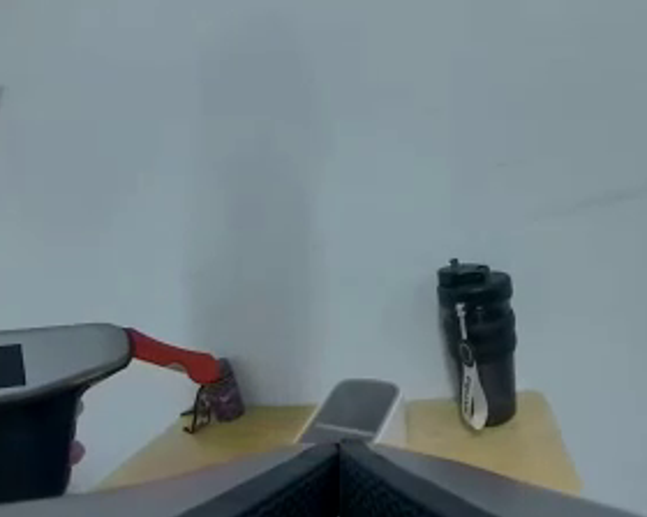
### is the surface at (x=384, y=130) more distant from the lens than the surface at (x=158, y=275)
no

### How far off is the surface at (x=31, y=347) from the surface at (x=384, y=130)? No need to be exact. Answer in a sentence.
Going straight from the surface at (x=384, y=130) to the surface at (x=31, y=347) covers 421 mm.

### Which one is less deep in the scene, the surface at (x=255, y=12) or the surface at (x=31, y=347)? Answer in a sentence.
In this photo, of the surface at (x=255, y=12) and the surface at (x=31, y=347), the one closer to the camera is the surface at (x=31, y=347).

